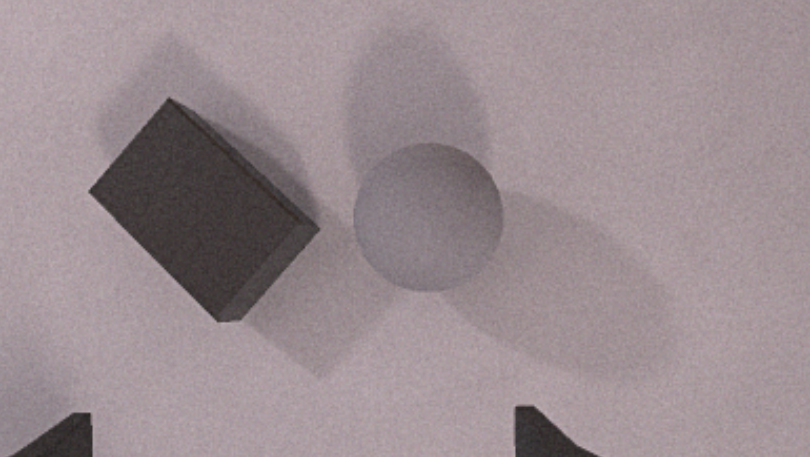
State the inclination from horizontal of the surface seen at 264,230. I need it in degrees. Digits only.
0
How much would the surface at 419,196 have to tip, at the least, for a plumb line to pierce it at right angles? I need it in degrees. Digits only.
10
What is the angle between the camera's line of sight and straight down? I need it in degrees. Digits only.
9
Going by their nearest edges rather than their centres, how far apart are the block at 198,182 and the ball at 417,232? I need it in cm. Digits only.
1.5
